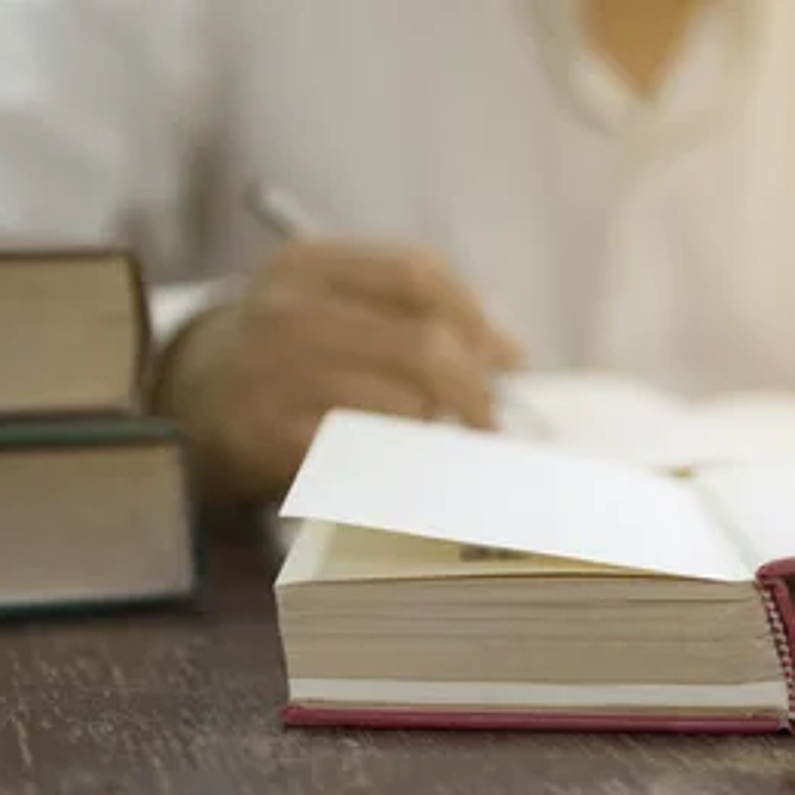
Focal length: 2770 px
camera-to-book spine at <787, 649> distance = 24in
